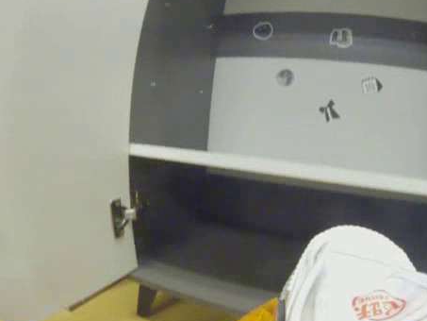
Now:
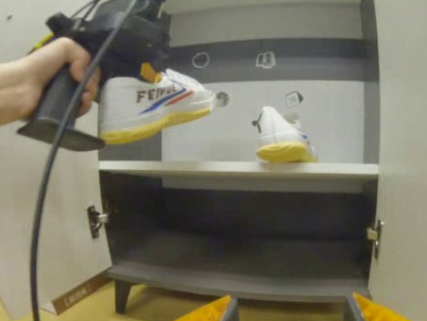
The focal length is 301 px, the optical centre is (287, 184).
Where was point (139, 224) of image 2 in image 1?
[173, 217]
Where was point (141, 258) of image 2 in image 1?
[173, 259]
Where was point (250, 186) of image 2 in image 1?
[314, 185]
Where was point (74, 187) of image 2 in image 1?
[97, 178]
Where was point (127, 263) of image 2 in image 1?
[156, 265]
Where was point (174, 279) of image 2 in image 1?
[212, 290]
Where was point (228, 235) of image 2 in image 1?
[277, 238]
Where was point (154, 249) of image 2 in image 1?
[188, 250]
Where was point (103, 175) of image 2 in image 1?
[133, 161]
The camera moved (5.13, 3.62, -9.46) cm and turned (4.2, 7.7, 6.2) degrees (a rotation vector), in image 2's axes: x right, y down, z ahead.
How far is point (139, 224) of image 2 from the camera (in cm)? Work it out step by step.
In image 1: (173, 217)
Lens distortion: too large to triangulate
Depth by eye ≈ 58.5 cm
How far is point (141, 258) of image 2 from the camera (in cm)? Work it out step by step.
In image 1: (173, 259)
Lens distortion: too large to triangulate
Depth by eye ≈ 49.9 cm
